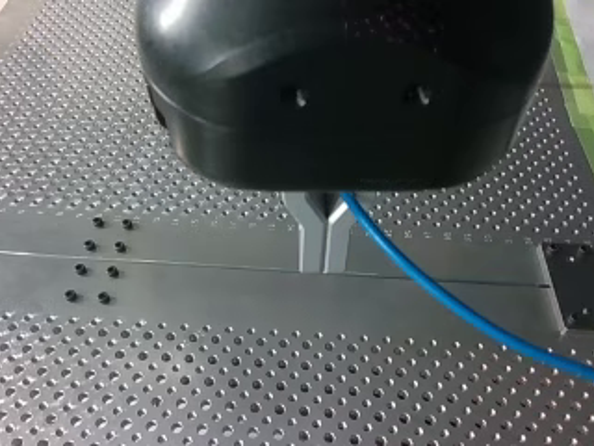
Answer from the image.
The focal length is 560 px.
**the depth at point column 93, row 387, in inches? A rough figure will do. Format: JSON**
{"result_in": 18}

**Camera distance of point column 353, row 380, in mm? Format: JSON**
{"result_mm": 474}

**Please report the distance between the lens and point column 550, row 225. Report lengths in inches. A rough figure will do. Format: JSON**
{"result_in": 24}

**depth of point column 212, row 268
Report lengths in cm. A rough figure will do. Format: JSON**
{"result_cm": 55}

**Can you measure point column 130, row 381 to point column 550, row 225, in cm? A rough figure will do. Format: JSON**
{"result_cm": 44}

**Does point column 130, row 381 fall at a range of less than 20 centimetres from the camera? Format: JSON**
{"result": false}

